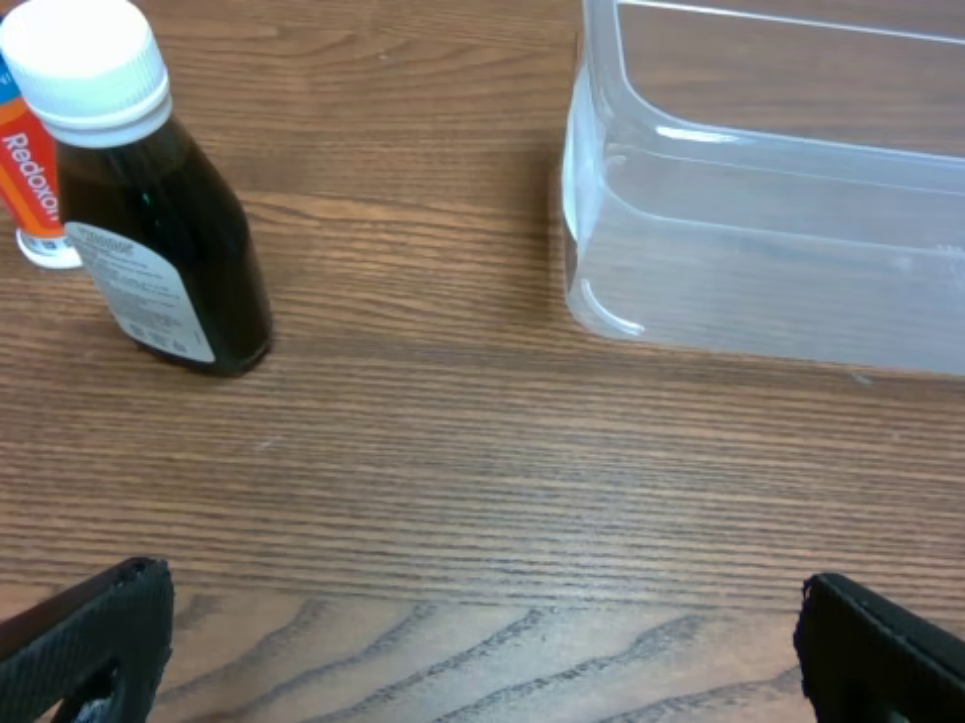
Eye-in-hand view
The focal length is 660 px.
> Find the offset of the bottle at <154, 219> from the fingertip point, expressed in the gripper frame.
Looks like 82 mm left, 33 mm up and 93 mm forward.
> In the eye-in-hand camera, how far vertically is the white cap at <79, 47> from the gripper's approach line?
Target offset 72 mm up.
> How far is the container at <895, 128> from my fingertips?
365 mm from the fingertips.
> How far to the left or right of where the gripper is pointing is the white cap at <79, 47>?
Around 84 mm left.
